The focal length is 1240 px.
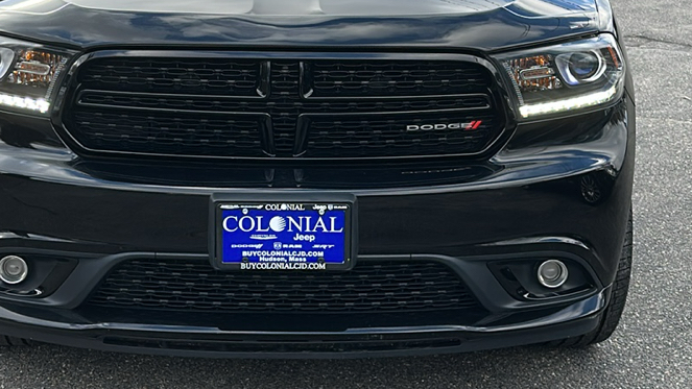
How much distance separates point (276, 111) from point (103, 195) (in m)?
0.44

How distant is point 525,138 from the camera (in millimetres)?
2998

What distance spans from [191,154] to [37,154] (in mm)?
365

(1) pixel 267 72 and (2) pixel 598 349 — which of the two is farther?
(2) pixel 598 349

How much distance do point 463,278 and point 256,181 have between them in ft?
1.76

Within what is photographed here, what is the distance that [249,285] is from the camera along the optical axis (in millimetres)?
2910

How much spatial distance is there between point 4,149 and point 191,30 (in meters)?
0.53

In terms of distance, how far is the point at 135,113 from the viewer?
9.63 ft

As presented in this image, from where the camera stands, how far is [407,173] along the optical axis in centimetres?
293

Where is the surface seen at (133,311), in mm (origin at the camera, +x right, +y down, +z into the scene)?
(-504, 275, 2952)

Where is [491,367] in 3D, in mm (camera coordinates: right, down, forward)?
(404, 480, 3529)

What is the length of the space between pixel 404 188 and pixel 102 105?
74 centimetres

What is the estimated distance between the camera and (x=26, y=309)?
2.98 metres

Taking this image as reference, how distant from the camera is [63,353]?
3546 mm

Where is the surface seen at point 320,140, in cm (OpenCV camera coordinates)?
(-6, -13, 294)

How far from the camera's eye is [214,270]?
9.39 ft

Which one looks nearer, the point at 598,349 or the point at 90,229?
the point at 90,229

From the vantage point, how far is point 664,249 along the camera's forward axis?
14.8ft

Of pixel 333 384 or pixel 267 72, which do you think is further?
pixel 333 384

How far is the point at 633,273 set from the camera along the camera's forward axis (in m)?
4.29

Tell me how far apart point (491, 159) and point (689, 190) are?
100 inches
